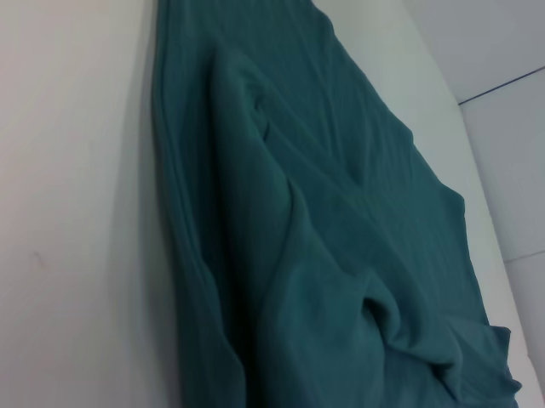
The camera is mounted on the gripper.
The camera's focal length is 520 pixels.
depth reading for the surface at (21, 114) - 16 centimeters
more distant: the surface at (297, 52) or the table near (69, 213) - the surface at (297, 52)
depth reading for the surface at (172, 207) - 19 centimeters
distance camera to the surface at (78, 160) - 17 centimeters
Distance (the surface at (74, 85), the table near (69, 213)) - 5 centimeters
